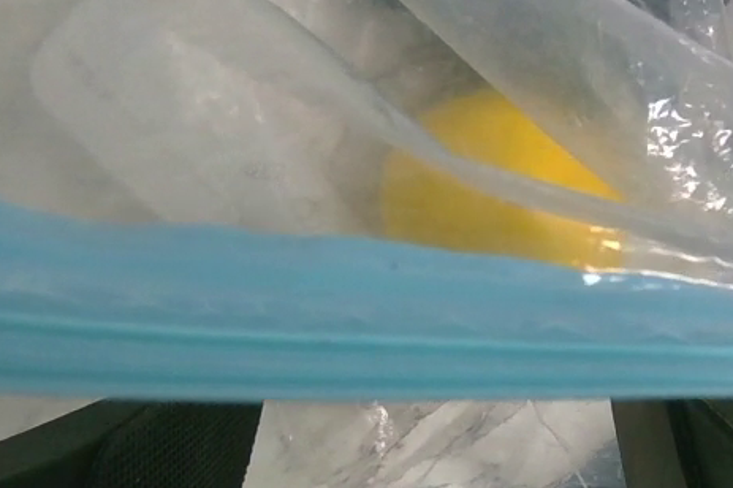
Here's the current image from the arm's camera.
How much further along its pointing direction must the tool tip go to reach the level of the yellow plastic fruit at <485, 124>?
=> Approx. 7.1cm
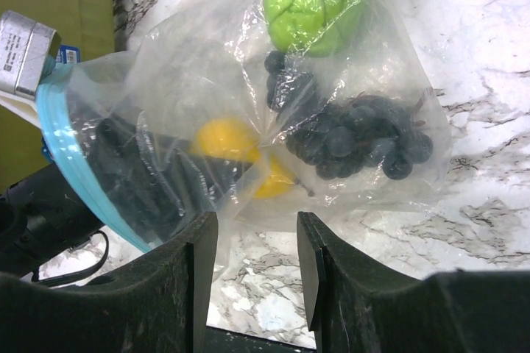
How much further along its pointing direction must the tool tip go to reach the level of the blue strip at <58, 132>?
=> Approx. 4.6cm
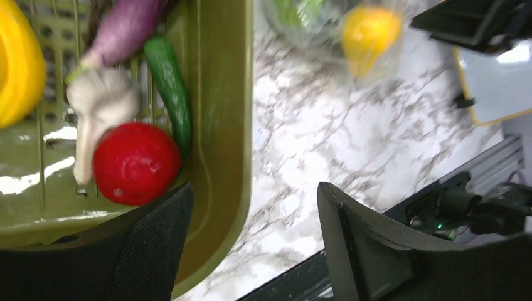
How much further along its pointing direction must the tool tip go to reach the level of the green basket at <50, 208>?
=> Approx. 4.3cm
